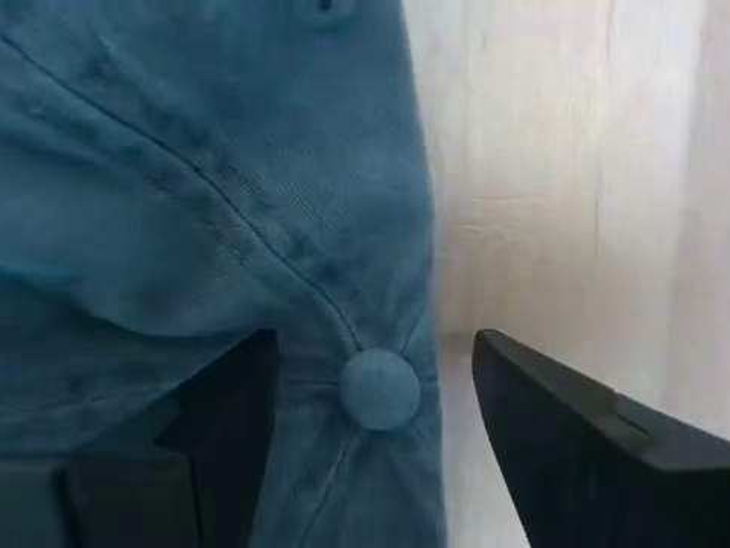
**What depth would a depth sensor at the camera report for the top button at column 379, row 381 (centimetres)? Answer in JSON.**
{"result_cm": 10}

